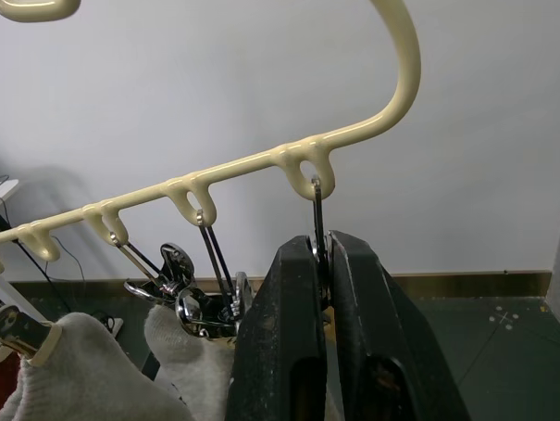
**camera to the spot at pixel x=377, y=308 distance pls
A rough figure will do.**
7 cm.

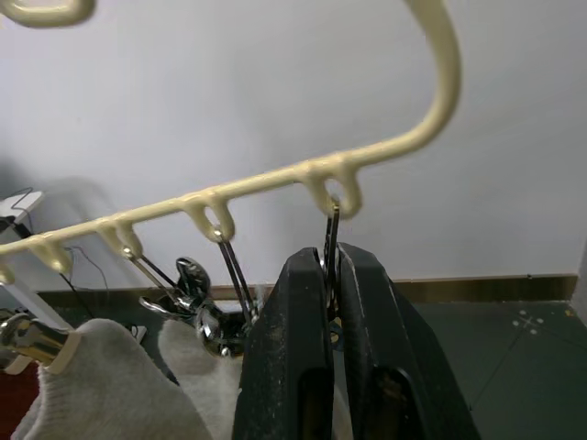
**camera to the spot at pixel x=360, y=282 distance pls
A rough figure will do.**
8 cm.

